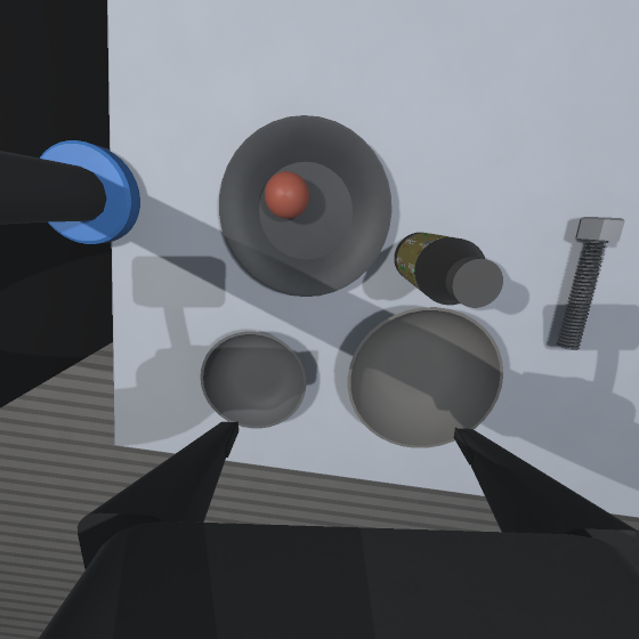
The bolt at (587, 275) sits 333 mm from the camera.
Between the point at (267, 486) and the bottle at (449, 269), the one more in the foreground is the bottle at (449, 269).
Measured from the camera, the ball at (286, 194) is 298 mm away.
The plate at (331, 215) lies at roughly 340 mm from the camera.
